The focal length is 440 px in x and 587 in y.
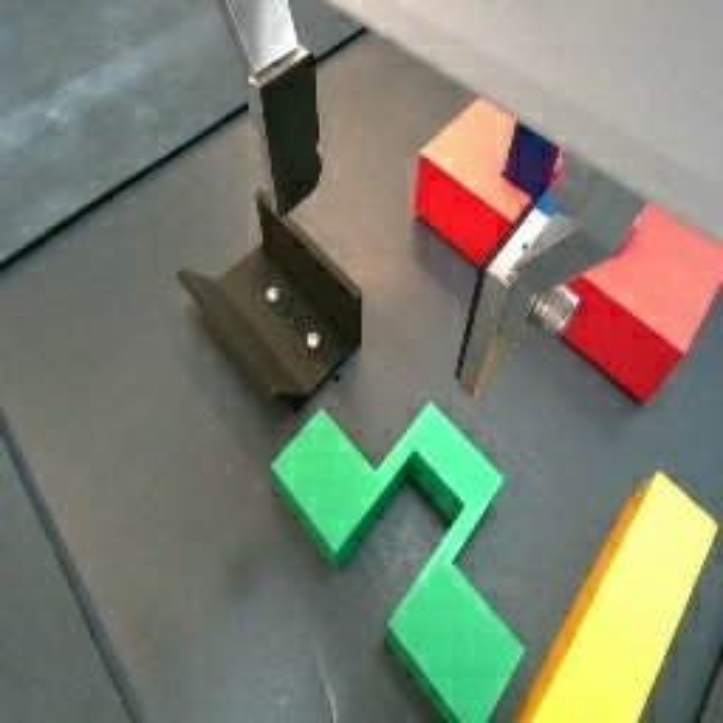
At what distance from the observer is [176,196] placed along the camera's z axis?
0.44 meters

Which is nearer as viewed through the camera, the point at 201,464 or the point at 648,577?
the point at 648,577

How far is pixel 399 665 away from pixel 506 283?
21.4 centimetres

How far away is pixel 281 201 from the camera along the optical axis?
157mm

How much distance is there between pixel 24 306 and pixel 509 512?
0.41 m

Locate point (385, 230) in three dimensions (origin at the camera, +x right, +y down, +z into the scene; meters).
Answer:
(0.030, -0.093, 0.418)

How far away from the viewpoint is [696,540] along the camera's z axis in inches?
10.03

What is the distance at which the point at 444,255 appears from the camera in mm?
403

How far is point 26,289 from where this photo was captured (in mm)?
384

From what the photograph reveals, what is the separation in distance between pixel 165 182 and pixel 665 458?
0.48 meters

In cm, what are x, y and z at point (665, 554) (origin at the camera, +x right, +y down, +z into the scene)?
(18.0, 8.4, 25.1)

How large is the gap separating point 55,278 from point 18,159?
89 millimetres

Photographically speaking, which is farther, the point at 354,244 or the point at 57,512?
the point at 354,244

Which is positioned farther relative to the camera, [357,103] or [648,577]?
[357,103]

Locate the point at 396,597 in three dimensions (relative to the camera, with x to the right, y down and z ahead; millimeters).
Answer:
(27, 112, 276)

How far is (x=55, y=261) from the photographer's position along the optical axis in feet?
1.31

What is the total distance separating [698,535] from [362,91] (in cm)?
45.3

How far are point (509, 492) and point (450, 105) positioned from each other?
35.3 cm

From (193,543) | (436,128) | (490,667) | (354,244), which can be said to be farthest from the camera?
(436,128)

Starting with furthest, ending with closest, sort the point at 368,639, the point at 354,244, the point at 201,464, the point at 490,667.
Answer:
the point at 354,244 > the point at 201,464 > the point at 368,639 > the point at 490,667

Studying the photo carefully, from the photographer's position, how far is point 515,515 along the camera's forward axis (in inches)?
11.77

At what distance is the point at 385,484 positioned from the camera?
277 mm

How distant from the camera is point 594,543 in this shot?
0.953 feet
